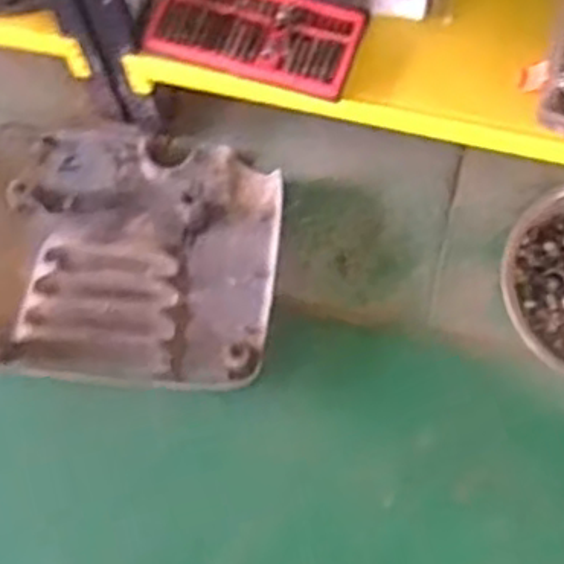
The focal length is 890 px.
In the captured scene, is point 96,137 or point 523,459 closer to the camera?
point 523,459

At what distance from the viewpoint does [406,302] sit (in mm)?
1517

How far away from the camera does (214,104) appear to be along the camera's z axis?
1.58m

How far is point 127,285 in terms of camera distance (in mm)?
1472

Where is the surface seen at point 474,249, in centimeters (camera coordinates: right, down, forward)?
(33.0, -5.5, 152.5)

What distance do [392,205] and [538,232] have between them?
247mm

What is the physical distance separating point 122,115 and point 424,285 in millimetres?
605

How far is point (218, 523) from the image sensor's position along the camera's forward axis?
132.7cm

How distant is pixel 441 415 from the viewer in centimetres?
140.8

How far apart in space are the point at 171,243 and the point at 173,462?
1.199 feet

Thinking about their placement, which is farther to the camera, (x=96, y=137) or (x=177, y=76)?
(x=96, y=137)

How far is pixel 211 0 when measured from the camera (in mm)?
1398

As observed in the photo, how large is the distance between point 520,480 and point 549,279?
32.3cm

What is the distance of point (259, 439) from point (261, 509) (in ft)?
0.37

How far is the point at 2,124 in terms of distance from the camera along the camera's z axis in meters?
1.56

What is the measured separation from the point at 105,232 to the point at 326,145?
15.91 inches

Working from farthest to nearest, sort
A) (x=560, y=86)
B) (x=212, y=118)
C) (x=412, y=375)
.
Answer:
(x=212, y=118)
(x=412, y=375)
(x=560, y=86)

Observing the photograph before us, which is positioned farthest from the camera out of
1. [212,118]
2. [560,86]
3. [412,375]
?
[212,118]

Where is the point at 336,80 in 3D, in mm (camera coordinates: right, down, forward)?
(80, -293, 1332)

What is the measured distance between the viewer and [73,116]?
1.59m

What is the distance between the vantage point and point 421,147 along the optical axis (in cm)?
151.8

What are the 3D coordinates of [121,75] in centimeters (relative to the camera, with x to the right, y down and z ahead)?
(-25.2, -32.3, 145.0)
